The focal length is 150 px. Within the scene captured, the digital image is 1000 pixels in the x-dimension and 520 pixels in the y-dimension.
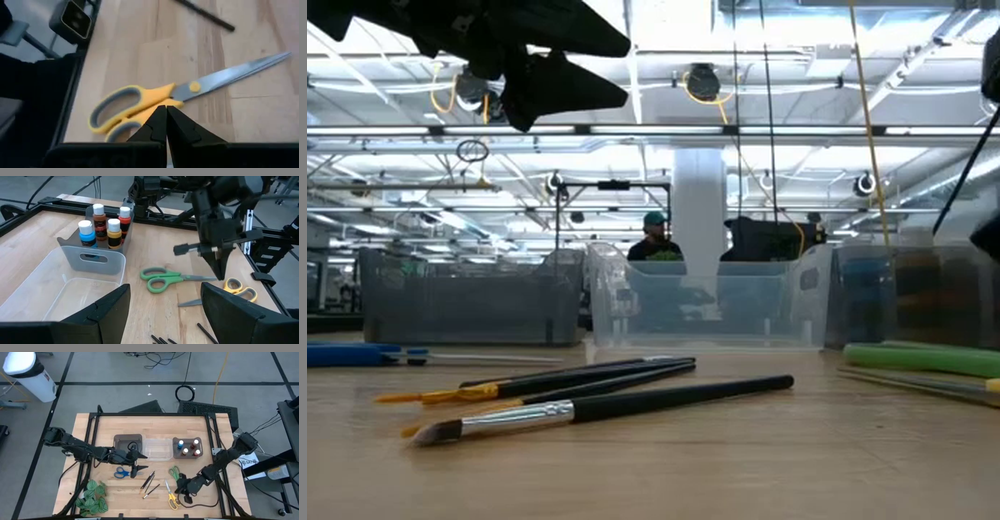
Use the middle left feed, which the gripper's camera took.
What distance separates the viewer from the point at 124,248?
0.348m

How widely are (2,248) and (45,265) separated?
23.2 centimetres

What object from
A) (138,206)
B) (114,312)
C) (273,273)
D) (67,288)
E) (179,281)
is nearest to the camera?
(114,312)

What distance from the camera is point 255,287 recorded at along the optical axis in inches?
14.93

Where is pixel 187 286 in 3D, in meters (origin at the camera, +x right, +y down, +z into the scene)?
(0.086, 0.058, 0.360)

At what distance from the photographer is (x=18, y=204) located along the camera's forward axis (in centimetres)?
238.7

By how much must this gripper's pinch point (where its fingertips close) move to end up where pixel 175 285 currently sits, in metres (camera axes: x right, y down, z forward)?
(0.048, 0.037, 0.249)

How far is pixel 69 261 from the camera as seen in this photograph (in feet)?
1.088

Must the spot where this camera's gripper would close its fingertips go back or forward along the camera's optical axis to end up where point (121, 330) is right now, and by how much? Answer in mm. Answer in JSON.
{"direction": "back", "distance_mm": 23}

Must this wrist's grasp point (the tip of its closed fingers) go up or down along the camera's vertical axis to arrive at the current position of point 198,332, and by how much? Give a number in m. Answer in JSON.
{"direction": "down", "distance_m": 0.112}

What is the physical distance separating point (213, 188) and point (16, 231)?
0.549 meters

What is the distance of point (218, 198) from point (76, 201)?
0.540 m

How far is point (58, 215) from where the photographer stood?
0.543 m

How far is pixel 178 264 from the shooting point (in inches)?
16.36

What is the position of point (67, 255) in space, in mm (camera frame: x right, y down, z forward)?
(-177, -13, 318)

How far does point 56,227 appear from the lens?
1.602 feet

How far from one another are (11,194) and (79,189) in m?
1.100

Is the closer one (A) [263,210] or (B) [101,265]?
(B) [101,265]

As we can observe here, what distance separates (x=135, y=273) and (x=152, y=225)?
26.2 cm

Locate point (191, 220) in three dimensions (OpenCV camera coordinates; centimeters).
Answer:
(15.8, -16.2, 58.8)

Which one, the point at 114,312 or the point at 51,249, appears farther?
the point at 51,249

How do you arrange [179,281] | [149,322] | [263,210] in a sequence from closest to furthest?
1. [149,322]
2. [179,281]
3. [263,210]

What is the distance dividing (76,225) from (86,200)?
0.223m

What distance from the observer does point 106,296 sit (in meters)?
0.083

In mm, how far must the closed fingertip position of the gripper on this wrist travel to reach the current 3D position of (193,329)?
213

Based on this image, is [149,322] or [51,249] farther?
[51,249]

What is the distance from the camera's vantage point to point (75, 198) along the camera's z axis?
66.2 centimetres
